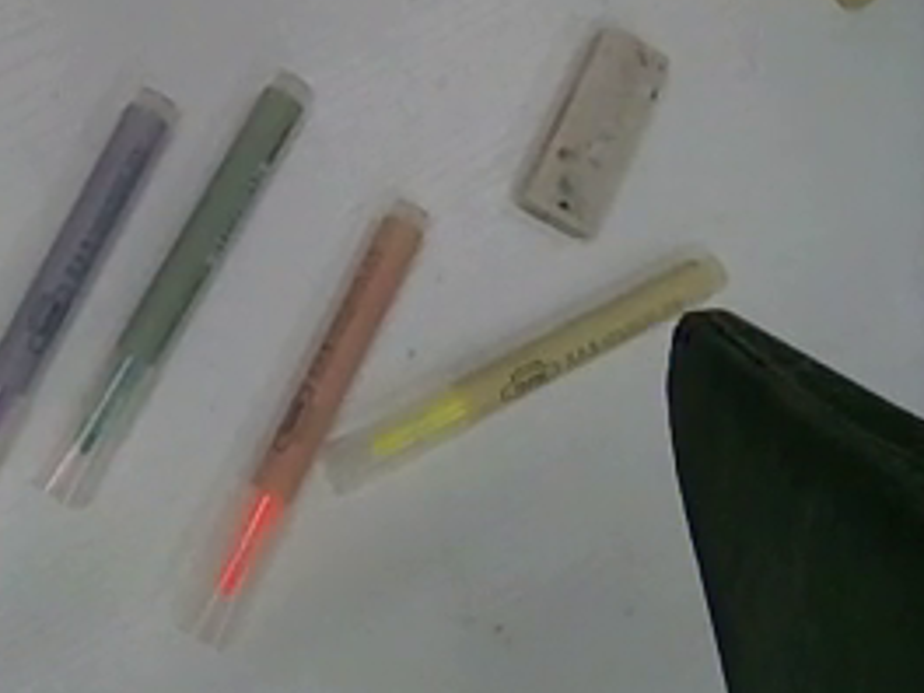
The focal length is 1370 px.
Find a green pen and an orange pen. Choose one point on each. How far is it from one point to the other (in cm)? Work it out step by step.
Green pen: at (152, 330), depth ≈ 33.0 cm
Orange pen: at (393, 243), depth ≈ 34.6 cm
Gap in the image plane ≈ 6.3 cm
Depth gap = 34.6 - 33.0 = 1.6 cm
Distance = √(gap in the image plane² + depth gap²) = √(6.3² + 1.6²) = 6.5 cm
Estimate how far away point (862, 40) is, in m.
0.387
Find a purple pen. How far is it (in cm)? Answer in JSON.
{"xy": [145, 127], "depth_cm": 33.8}
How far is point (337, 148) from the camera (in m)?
0.354
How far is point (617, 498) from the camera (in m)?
0.357
